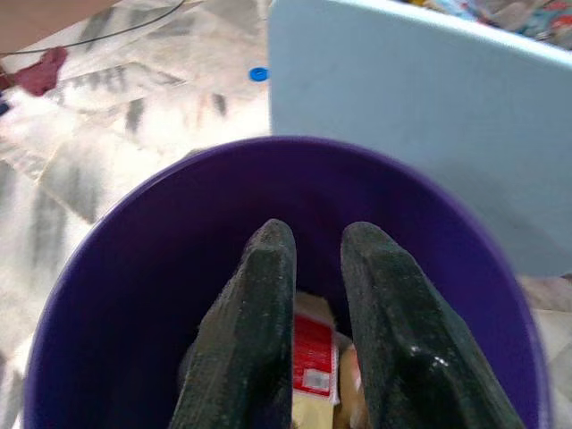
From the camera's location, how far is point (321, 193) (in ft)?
0.91

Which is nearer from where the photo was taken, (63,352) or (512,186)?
(63,352)

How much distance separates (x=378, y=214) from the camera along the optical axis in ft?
0.87

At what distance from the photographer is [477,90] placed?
0.882 feet

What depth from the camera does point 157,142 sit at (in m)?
1.14

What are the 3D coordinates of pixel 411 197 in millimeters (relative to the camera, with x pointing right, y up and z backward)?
(91, 7, -260)

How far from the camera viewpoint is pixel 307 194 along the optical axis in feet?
0.93

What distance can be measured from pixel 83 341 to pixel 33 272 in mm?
854

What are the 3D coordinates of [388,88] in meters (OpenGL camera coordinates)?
(0.088, 0.101, -0.307)

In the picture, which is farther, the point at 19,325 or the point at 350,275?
the point at 19,325

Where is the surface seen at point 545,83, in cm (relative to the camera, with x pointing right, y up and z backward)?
(17.5, 8.2, -24.3)

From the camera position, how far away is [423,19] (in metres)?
0.26

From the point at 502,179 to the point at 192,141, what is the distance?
3.180ft

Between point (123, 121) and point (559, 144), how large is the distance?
1.22 meters

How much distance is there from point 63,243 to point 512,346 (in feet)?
3.39

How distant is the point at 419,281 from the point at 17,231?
1.18m

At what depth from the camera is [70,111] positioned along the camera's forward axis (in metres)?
1.25

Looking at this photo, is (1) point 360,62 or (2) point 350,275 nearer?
(2) point 350,275

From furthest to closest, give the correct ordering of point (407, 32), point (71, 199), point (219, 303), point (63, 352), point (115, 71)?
point (115, 71), point (71, 199), point (407, 32), point (63, 352), point (219, 303)

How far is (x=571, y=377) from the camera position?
71.1cm

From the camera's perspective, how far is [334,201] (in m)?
0.28

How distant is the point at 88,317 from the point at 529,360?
0.828ft

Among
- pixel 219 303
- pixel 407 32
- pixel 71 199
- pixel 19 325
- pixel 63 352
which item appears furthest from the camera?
pixel 71 199
